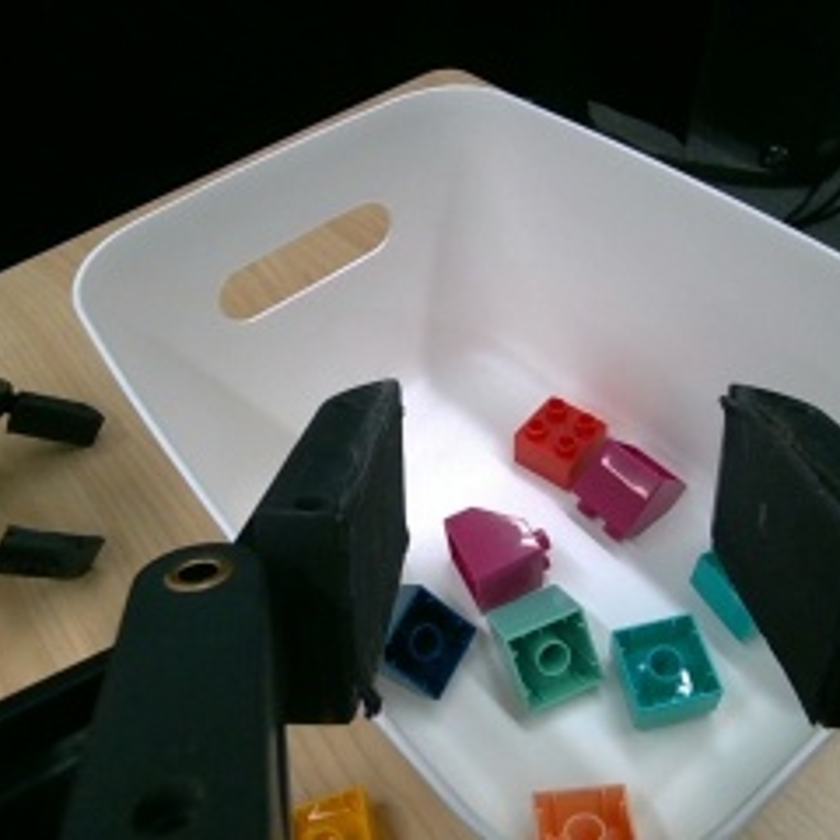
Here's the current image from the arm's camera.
### Which object has the greater depth, the red block at [558, 435] or the dark blue block at [428, 638]? Tell me briefly.
That's the red block.

### How wide do my fingers need to spread to hold the red block at [558, 435]? Tell me briefly.
The red block at [558, 435]: about 3.3 cm.

